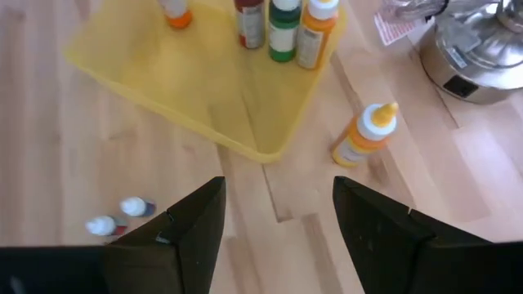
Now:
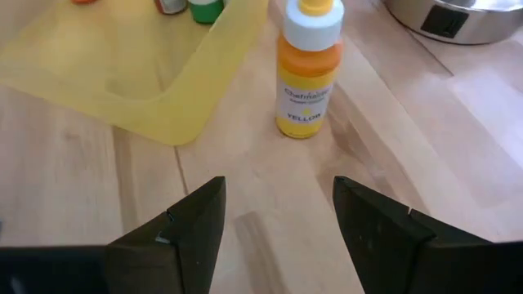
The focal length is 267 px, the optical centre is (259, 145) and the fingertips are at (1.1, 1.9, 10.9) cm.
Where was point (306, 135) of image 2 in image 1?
[350, 165]
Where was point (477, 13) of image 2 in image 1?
[484, 87]
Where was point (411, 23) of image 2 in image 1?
[437, 80]
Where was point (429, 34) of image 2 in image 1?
[447, 91]
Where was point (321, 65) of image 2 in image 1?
[374, 146]
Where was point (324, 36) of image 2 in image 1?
[383, 136]
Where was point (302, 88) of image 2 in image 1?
[360, 151]
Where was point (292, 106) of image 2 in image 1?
[349, 155]
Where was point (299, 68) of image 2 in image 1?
[362, 145]
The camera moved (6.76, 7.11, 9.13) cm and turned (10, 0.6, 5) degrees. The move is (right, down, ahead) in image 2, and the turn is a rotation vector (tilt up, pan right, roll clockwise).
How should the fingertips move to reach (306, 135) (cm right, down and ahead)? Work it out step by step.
Same point in image 1: (350, 165)
Lens distortion: small
With the camera's turn undone = (350, 165) rotated by (-10, -0.6, -5) degrees = (353, 205)
Disparity in y = 205 − 135 = 70 px
Pixels from centre = 205 − 145 = 60 px
Depth = (focal length × move down − pixels from centre × move ahead) ÷ disparity = (267 × 7.11 − 60 × 9.13) ÷ 70 = (1898.37 − 547.8) ÷ 70 = 1350.57 ÷ 70 = 19.3 cm
Right of the camera = (x − centre x) × depth ÷ focal length = (306 − 259) × 19.3 ÷ 267 = 3.4 cm
Down from the camera = (y − centre y) × depth ÷ focal length = (135 − 145) × 19.3 ÷ 267 = -0.7 cm
Offset = (right, down, depth) − fingertips = (3.4, -0.7, 19.3) − (1.1, 1.9, 10.9) = (2.3, -2.6, 8.4) cm
Is that point where the fingertips would close? no
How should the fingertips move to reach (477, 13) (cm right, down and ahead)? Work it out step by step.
Same point in image 1: (484, 87)
Lens distortion: small
With the camera's turn undone = (484, 87) rotated by (-10, -0.6, -5) degrees = (469, 116)
Disparity in y = 116 − 13 = 103 px
Pixels from centre = 116 − 145 = -29 px
Depth = (focal length × move down − pixels from centre × move ahead) ÷ disparity = (267 × 7.11 − (-29) × 9.13) ÷ 103 = (1898.37 − (-264.77)) ÷ 103 = 2163.14 ÷ 103 = 21.0 cm
Right of the camera ≈ 17.4 cm
Down from the camera ≈ -10.5 cm
Offset = (right, down, depth) − fingertips = (17.4, -10.5, 21.0) − (1.1, 1.9, 10.9) = (16.3, -12.4, 10.1) cm
Is that point where the fingertips would close? no
